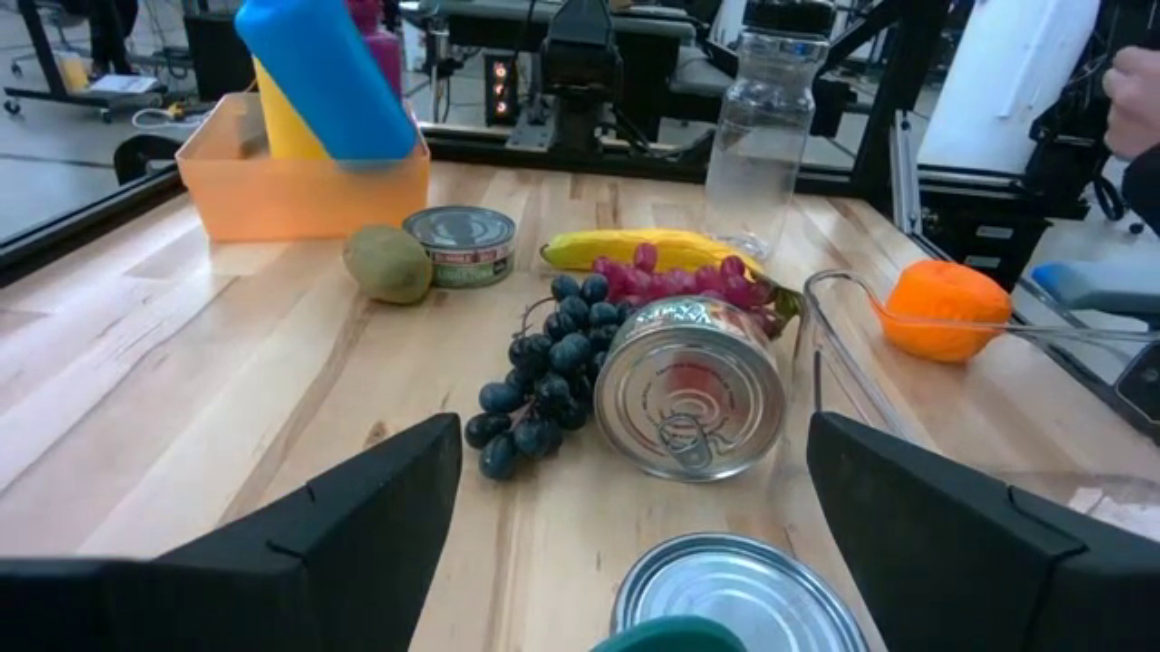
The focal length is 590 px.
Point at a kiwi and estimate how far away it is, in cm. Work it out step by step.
Position in the image: (388, 267)
Endpoints: (345, 265), (432, 265)
Size in pixels = 432 - 345 = 87 px
True size ≈ 5.7 cm
Distance = focal length * true size / size in pixels = 590 * 5.7 / 87 = 38.7 cm
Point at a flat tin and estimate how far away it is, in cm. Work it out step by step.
Position in the image: (459, 245)
Endpoints: (425, 246), (513, 246)
Size in pixels = 513 - 425 = 88 px
True size ≈ 6.4 cm
Distance = focal length * true size / size in pixels = 590 * 6.4 / 88 = 42.9 cm
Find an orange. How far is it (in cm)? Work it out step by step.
Position in the image: (945, 310)
Endpoints: (907, 354), (976, 272)
Size in pixels = sqrt((976 - 907)^2 + (354 - 272)^2) = 107 px
True size ≈ 7.2 cm
Distance = focal length * true size / size in pixels = 590 * 7.2 / 107 = 39.7 cm
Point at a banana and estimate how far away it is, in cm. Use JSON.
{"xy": [629, 243], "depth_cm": 46.0}
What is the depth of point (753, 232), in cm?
52.3
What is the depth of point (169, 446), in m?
0.274
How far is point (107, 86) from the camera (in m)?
3.513
